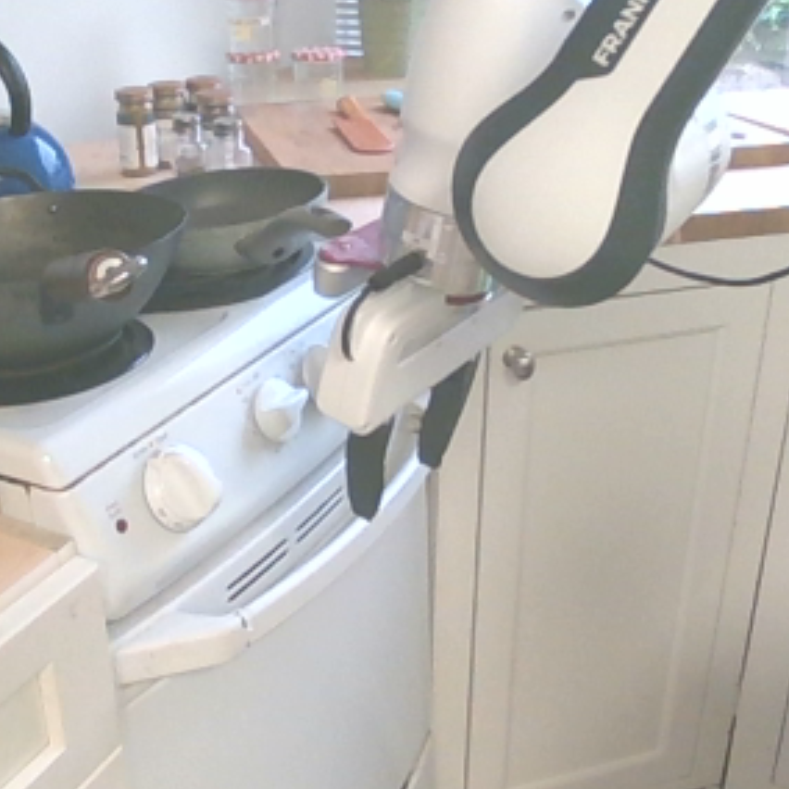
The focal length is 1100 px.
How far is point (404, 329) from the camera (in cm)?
62.6
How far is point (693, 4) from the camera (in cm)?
44.5
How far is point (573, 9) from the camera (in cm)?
56.6
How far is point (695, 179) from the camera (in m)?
0.534
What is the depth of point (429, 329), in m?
0.661
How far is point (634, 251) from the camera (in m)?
0.490
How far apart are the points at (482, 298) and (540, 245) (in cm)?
17.3
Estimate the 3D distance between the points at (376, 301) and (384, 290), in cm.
1.0
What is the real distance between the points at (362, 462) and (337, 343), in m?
0.110
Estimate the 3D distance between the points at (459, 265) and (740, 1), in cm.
22.8
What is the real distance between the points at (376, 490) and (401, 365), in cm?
10.6
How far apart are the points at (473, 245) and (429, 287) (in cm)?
12.1
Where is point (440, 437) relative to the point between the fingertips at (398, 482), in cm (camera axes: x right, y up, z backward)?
3.1, 3.0, -1.4
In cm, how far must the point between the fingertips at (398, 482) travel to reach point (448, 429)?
5.2
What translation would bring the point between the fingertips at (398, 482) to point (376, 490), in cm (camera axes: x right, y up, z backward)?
-2.1, 0.2, 5.5
